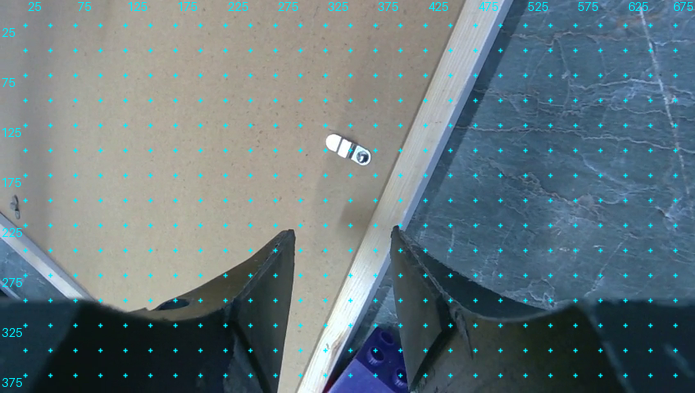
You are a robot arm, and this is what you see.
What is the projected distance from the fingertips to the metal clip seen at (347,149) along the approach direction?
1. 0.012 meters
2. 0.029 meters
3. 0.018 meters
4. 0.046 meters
4
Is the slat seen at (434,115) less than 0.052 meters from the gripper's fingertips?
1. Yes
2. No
2
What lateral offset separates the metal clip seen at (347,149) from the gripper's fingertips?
Right 0.003 meters
